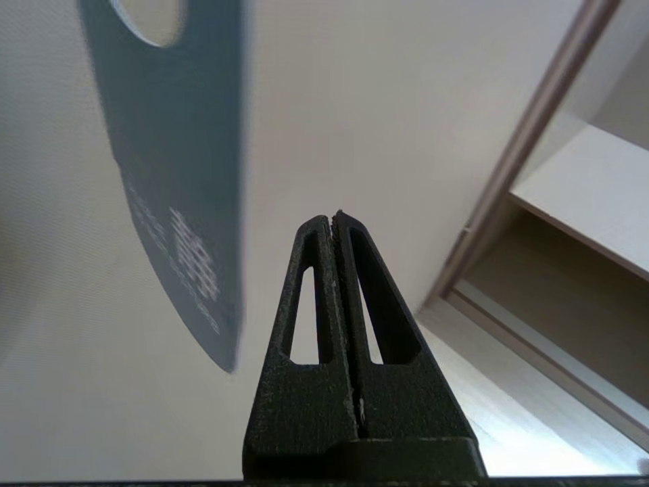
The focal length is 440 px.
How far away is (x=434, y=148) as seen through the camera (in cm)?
56.1

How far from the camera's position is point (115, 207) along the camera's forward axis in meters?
0.227

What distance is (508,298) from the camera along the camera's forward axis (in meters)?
1.250

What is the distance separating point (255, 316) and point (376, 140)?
20.8 centimetres

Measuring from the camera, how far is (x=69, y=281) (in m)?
0.230

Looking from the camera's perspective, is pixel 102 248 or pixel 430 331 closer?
pixel 102 248

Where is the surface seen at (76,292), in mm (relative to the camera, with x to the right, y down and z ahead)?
(-141, 28, 239)

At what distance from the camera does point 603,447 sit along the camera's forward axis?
107.0cm

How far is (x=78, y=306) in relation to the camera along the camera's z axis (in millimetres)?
246

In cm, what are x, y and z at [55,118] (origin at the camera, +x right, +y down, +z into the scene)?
(-11.4, -5.3, 17.7)

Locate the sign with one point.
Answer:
[174, 176]

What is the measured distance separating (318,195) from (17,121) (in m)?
0.256

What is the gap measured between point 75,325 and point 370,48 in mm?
277

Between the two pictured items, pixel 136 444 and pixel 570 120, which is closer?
pixel 136 444

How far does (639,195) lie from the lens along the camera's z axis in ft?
3.302

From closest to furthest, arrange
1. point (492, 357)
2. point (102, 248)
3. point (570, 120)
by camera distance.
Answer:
point (102, 248) < point (570, 120) < point (492, 357)

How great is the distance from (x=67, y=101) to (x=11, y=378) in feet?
0.543

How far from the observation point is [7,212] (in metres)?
0.183
